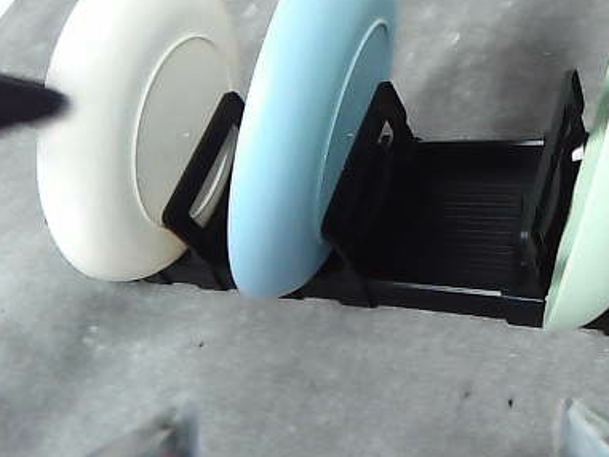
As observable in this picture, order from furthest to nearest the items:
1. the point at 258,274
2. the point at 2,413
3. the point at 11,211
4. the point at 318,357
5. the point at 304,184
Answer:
the point at 11,211
the point at 2,413
the point at 318,357
the point at 258,274
the point at 304,184

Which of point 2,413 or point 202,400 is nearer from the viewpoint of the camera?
point 202,400

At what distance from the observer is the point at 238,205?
31.6 centimetres

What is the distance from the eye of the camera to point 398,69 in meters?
0.546

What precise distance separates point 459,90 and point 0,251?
1.392ft

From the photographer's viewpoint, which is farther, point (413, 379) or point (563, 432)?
point (413, 379)

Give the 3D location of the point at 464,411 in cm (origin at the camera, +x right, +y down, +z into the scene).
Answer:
(8.3, 9.5, 36.4)

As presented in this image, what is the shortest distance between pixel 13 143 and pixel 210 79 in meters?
0.366

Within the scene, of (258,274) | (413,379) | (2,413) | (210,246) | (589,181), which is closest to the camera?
(589,181)

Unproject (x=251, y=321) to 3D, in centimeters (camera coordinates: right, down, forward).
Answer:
(-3.4, 6.1, 47.4)

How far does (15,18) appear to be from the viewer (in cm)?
94.9

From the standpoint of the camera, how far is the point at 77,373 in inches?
20.78

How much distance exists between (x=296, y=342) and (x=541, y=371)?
155mm

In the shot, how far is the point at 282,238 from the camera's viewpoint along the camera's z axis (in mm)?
341

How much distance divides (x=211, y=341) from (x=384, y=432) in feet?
0.490

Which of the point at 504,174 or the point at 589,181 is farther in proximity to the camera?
the point at 504,174

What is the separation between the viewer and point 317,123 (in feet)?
1.039

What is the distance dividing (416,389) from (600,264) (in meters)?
0.170

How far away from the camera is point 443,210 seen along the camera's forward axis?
0.441m

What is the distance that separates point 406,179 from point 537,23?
153 millimetres

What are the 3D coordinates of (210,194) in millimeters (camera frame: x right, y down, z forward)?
(-64, -23, 504)

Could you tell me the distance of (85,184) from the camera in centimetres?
41.8

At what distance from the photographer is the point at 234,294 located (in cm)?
49.6
